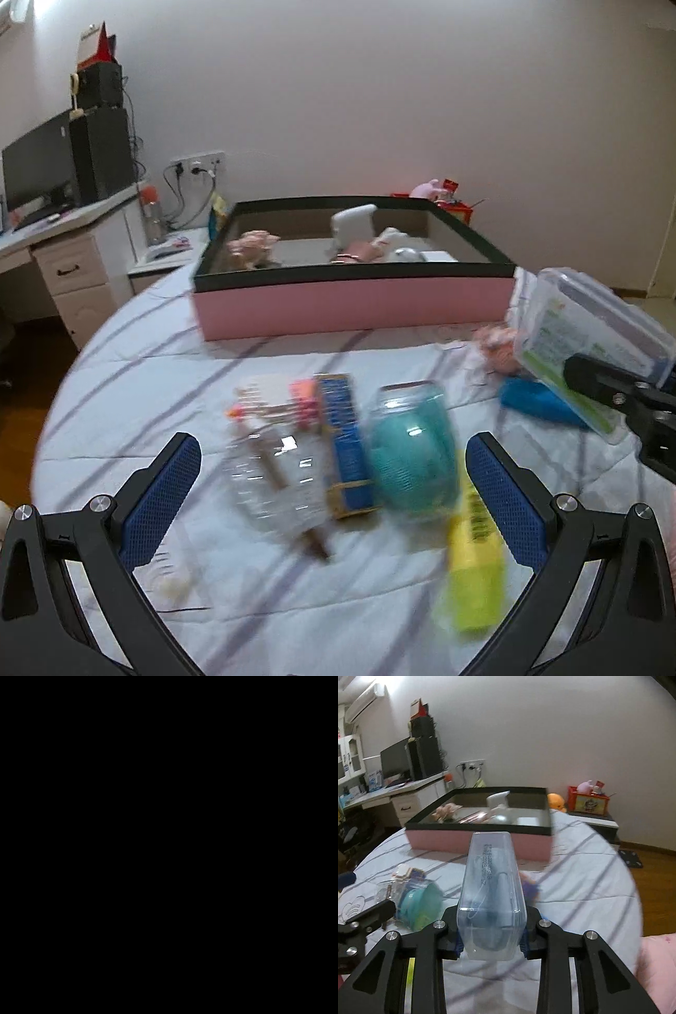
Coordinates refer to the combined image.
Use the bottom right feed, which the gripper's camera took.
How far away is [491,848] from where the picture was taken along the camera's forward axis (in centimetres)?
11.1

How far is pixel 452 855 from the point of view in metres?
0.270

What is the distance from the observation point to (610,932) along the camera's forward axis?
134mm

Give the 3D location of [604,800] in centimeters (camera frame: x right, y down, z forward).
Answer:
(77.2, -35.9, 105.7)

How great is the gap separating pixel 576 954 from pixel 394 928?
20.1cm

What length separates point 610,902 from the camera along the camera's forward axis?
169 millimetres

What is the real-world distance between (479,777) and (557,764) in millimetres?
697

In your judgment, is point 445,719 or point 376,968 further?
point 445,719

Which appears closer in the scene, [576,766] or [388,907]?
[388,907]

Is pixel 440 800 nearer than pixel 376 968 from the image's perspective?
No

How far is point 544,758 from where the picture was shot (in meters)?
1.180

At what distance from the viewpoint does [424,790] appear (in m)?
1.056

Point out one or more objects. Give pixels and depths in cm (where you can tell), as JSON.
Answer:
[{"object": "pink tray", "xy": [437, 841], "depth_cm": 27.2}, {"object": "clear case", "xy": [491, 892]}]

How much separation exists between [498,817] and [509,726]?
1.223 meters

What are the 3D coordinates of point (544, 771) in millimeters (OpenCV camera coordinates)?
(326, -625, 1244)

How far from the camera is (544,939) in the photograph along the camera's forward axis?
70 mm

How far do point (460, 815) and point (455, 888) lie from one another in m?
0.249

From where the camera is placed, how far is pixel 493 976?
111mm
